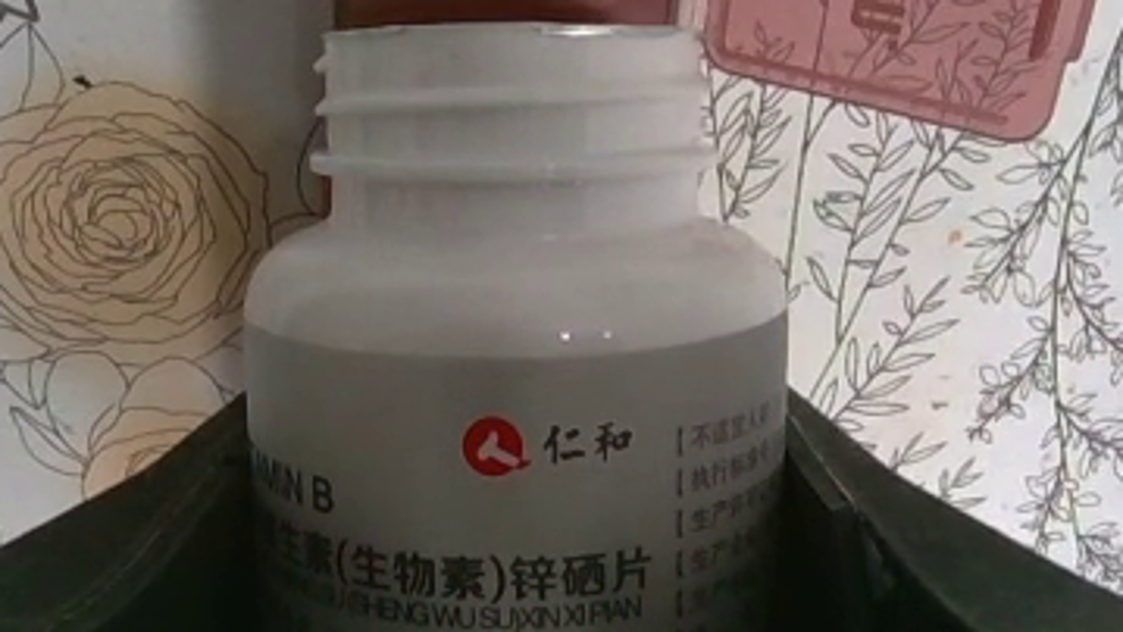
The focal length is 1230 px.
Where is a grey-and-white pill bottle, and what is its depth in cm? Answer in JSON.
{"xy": [517, 364], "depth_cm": 9.3}
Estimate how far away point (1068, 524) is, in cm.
21.2
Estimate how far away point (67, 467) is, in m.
0.172
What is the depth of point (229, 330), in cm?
16.8
